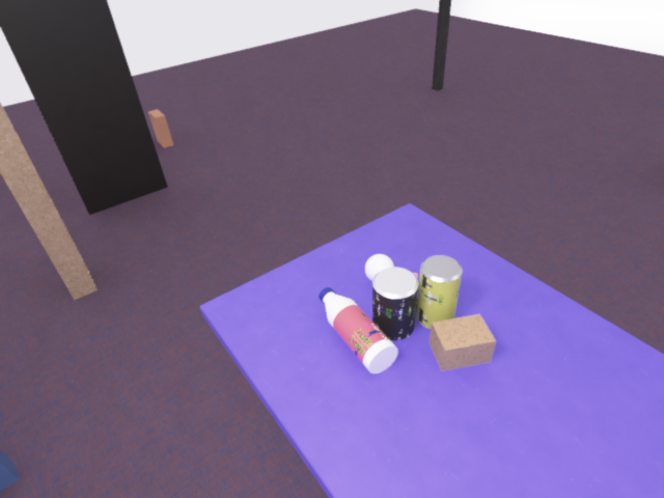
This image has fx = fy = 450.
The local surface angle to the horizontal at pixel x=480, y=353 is 90 deg.
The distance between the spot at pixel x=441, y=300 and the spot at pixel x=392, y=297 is 8.9 centimetres.
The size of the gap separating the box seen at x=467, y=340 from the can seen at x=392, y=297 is 3.3 centimetres.
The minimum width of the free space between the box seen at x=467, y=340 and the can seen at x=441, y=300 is 2.0 centimetres.
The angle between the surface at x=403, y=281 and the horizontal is 0 deg.
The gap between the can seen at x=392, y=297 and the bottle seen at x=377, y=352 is 0.6 centimetres.
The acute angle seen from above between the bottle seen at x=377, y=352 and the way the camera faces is 29 deg.
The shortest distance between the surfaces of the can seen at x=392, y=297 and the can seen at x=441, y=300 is 0.7 centimetres.
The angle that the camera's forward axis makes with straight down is 51 deg.
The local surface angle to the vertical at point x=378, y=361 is 1 deg.
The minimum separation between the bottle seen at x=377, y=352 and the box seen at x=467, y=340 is 6.4 centimetres.
